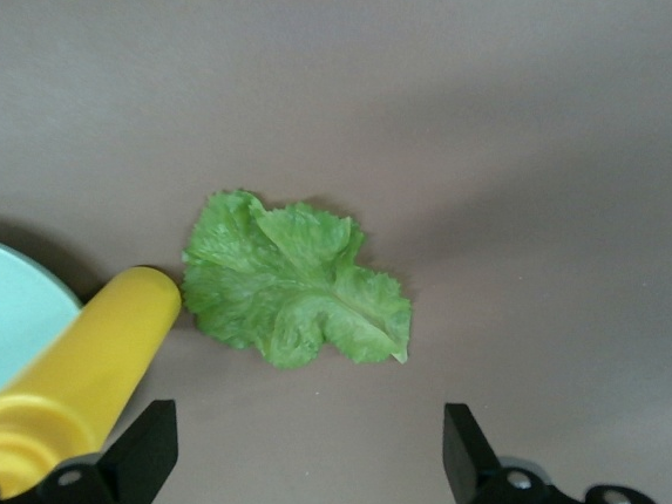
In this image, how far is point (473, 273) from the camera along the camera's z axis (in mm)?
311

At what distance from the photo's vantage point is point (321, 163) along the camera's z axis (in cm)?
27.9

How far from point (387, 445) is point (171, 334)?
18.9cm

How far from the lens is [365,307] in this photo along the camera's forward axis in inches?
12.03

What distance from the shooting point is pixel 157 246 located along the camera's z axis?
11.59 inches

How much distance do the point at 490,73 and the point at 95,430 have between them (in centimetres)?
27.1

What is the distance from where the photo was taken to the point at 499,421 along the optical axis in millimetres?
358

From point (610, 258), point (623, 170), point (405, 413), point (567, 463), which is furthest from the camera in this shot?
point (567, 463)

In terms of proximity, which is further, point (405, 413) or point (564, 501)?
point (405, 413)

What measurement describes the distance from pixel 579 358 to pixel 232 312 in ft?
0.853

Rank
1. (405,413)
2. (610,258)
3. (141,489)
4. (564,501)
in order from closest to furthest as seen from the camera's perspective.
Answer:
(564,501)
(141,489)
(610,258)
(405,413)

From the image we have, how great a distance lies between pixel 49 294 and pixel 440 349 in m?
0.267

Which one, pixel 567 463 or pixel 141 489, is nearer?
pixel 141 489

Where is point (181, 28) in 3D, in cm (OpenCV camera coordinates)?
(-8.5, -12.3, 24.9)

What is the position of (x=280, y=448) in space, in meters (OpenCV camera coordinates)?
(-0.043, 0.155, 0.359)

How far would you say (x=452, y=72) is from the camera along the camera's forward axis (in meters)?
0.263

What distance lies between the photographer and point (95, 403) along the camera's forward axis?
0.189 meters

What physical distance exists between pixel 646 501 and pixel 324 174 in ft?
0.739

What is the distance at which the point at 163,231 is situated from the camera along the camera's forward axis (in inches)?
11.46

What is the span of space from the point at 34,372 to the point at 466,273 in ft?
0.816

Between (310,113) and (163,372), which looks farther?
(163,372)

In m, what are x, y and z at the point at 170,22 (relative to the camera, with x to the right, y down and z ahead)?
(-0.091, -0.126, 0.248)

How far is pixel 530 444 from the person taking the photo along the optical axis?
0.369 m
